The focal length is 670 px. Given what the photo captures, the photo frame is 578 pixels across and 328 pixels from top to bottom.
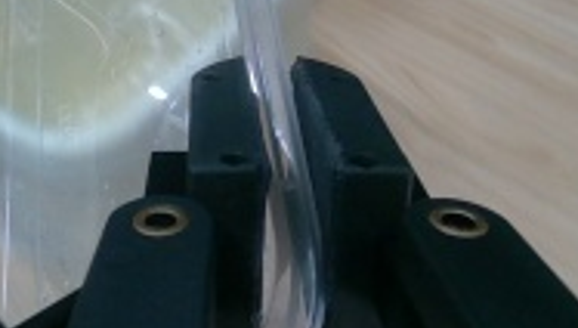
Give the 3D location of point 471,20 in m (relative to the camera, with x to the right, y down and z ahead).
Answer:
(0.117, -0.094, 0.447)

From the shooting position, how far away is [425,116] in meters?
0.396

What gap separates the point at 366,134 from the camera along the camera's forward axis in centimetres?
8.6

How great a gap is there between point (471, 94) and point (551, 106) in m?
0.043

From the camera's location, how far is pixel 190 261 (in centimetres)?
6.8

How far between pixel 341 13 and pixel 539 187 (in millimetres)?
174

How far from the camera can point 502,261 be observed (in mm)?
71

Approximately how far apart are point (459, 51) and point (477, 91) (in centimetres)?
3.6

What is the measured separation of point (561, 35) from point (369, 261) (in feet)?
1.300

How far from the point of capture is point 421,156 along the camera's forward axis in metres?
0.378

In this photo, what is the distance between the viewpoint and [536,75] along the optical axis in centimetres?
41.3

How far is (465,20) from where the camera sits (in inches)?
17.62

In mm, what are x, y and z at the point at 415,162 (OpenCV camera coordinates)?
(67, -2, 375)

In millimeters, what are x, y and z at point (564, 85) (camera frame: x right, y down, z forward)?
(157, -47, 407)

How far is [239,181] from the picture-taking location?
0.078 metres

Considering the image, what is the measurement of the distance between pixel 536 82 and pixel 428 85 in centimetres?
6.1

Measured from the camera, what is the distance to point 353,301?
0.280ft
